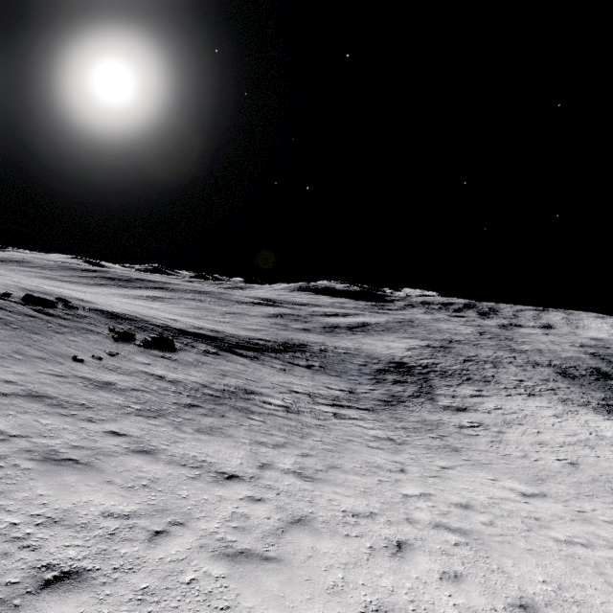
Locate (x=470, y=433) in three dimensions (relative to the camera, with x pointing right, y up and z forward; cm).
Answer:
(1052, -813, 1962)

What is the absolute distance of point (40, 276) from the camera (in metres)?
74.0

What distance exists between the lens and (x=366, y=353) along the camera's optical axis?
42.3 metres

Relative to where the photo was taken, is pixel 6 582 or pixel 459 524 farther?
pixel 459 524

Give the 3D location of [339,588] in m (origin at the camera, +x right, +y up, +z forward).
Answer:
(0.51, -4.38, 4.76)

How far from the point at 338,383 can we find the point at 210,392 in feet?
46.2

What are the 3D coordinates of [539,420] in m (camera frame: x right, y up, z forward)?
(18.25, -8.88, 23.98)

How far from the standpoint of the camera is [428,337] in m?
63.6

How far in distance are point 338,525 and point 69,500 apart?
5.14 metres

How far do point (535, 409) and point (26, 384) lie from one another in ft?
112

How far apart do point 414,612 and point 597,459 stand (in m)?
19.4

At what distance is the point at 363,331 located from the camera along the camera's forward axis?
211ft

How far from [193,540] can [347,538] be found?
3.05m

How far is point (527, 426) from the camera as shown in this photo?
2227 centimetres

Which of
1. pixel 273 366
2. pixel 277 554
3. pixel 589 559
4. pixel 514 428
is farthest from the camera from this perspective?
pixel 273 366

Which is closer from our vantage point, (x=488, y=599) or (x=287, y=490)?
(x=488, y=599)

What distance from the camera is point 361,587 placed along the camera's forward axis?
4.91 m

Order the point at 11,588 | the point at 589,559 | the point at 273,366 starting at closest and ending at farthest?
the point at 11,588
the point at 589,559
the point at 273,366

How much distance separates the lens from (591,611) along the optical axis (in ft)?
18.1

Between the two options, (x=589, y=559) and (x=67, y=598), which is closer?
(x=67, y=598)

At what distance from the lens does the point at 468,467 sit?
45.0ft

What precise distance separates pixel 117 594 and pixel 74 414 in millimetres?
6330

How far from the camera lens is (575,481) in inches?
543
